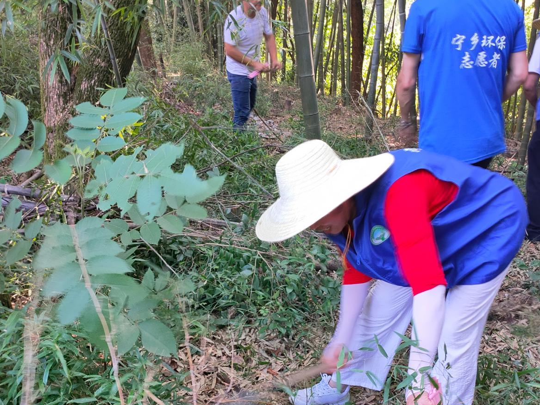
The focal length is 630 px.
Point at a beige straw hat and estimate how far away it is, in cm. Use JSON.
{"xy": [315, 187], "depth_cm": 156.2}
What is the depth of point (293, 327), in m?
2.332
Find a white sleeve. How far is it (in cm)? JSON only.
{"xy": [425, 334], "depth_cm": 151.9}
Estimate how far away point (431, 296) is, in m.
1.491
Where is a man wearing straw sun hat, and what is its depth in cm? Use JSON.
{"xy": [402, 268], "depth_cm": 152.6}
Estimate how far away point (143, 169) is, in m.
1.413
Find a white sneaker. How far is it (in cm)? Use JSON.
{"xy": [320, 395], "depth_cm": 202.6}
